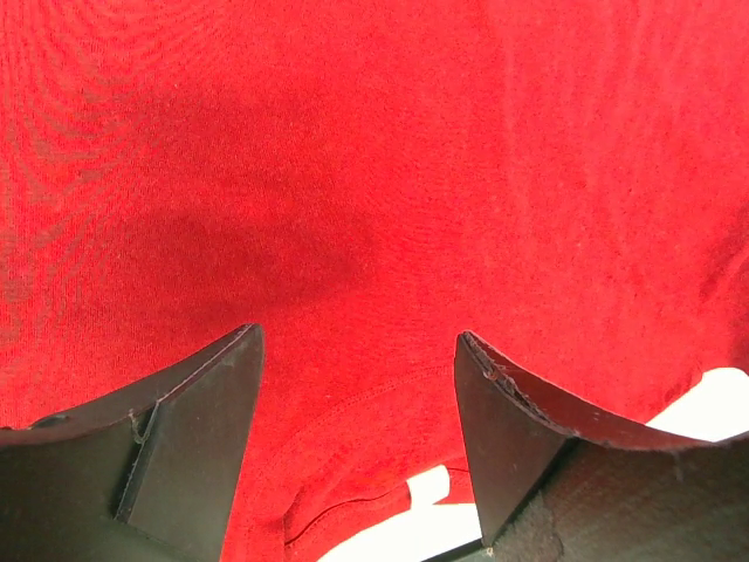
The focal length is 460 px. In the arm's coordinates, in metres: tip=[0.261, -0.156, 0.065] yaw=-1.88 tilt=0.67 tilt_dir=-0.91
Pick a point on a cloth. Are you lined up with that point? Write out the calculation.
Cloth: at (372, 180)
Going straight down, the gripper lands at: (312, 290)
Error right in the picture ≈ 0.026 m
Error up in the picture ≈ 0.043 m
Picture right, in the arm's axes = (cos(yaw), sin(yaw)) = (cos(-1.88), sin(-1.88)) = (-0.304, -0.953)
Picture up, in the arm's axes = (-sin(yaw), cos(yaw)) = (0.953, -0.304)
Move = error right × picture right + error up × picture up = 0.026 × (-0.304, -0.953) + 0.043 × (0.953, -0.304) = (0.033, -0.038) m
Target = tip + move = (0.261, -0.156) + (0.033, -0.038) = (0.294, -0.194) m
Length of the move = √(0.033² + (-0.038)²) = 0.050 m
Lined up (within 0.02 m)? 0.050 ≥ 0.02, so no
